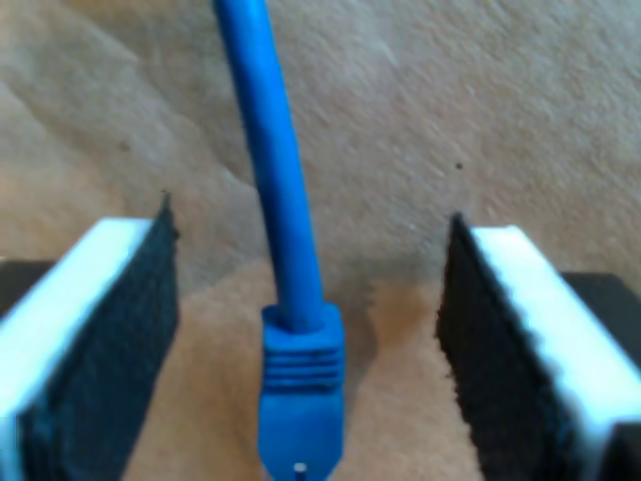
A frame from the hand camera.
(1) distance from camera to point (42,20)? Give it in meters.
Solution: The camera is 0.086 meters from point (42,20).
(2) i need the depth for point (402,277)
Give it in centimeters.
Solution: Its depth is about 9.4 centimeters.
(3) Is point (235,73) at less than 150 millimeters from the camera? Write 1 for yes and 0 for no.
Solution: 1
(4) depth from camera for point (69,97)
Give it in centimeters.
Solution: Its depth is about 8.9 centimeters.
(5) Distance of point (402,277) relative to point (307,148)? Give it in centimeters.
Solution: I get 2.4 centimeters.
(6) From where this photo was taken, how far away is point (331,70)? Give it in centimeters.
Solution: Roughly 8.5 centimeters from the viewpoint.
